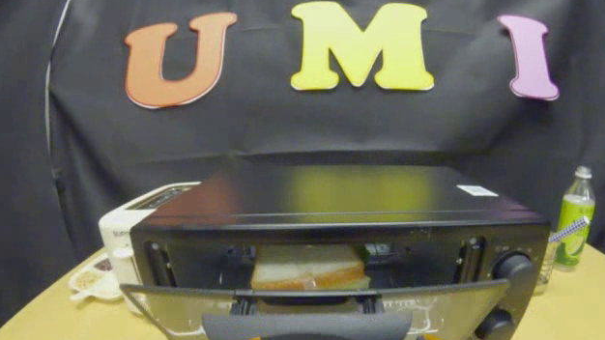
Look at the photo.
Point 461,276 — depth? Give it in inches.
around 7.2 inches
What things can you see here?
Toaster oven, bread, white appliance, bottle, letters, dark cloth, table, small tray
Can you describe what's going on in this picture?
A black toaster oven with its door open sits on a light-colored table, and there is sliced bread or a sandwich inside it. A white appliance stands to its left and a bottle stands to its right. Behind everything hangs a dark cloth with big colorful letters on it.
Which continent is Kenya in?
Kenya is in Africa.
